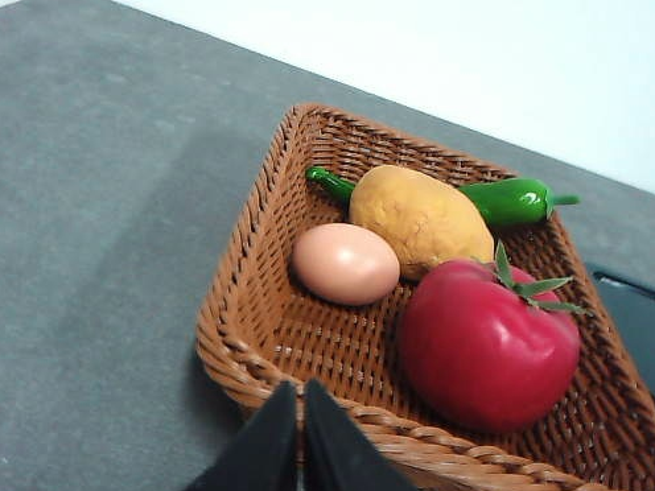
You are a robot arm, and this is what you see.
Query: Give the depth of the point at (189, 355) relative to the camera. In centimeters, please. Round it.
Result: 28
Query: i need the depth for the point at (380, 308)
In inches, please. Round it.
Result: 14
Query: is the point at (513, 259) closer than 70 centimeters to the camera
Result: Yep
